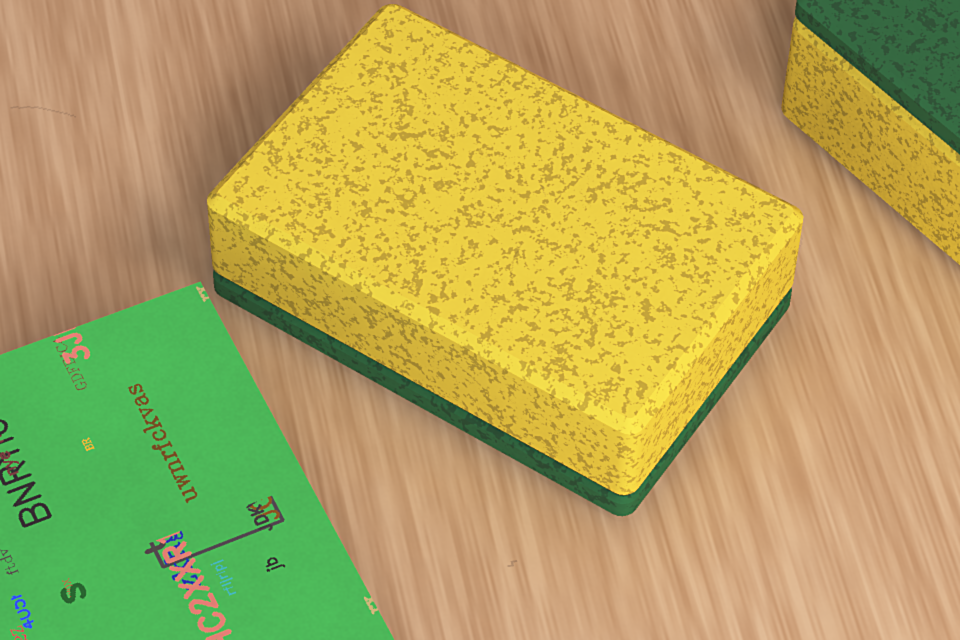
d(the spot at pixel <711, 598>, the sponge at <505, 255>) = 72 millimetres.
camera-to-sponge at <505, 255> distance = 579 millimetres.
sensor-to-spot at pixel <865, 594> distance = 571 millimetres.
